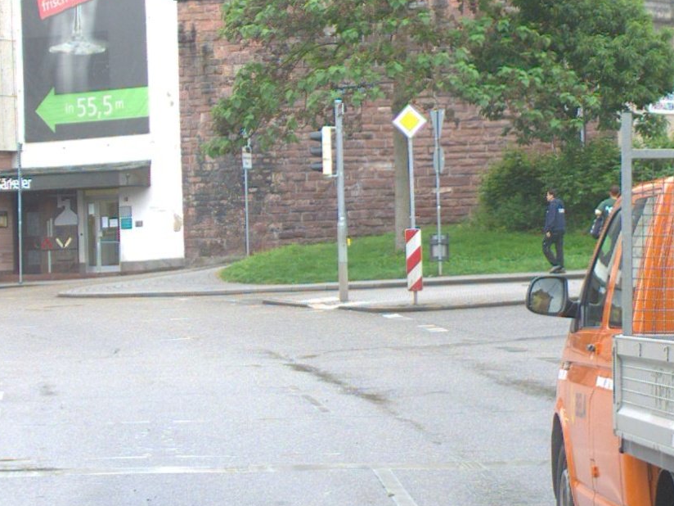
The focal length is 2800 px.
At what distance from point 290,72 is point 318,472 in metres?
45.0

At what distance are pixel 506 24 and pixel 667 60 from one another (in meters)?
4.84

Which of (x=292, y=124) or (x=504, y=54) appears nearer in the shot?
(x=292, y=124)

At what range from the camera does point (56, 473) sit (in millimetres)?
19462

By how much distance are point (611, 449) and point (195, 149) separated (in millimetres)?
65353

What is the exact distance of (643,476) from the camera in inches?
461

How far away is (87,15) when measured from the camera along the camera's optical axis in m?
80.0

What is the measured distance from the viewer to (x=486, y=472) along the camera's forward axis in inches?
761

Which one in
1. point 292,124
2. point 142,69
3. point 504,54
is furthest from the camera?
point 142,69

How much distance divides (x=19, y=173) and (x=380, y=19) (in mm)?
18710

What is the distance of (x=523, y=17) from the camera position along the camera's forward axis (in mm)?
62108

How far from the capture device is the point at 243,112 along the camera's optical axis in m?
62.7

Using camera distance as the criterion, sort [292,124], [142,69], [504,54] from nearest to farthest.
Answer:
[292,124]
[504,54]
[142,69]

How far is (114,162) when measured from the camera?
79.5m

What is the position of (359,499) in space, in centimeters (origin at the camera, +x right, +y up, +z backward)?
(14, -151, -1736)

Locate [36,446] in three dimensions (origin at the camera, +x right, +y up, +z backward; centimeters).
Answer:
(-237, -151, -2202)

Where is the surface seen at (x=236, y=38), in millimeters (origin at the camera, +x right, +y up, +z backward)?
(-2736, 5830, -76648)

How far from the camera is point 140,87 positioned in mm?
78980

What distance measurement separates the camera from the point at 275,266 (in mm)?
63680

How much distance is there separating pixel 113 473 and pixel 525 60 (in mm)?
46280

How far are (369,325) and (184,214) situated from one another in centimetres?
3657
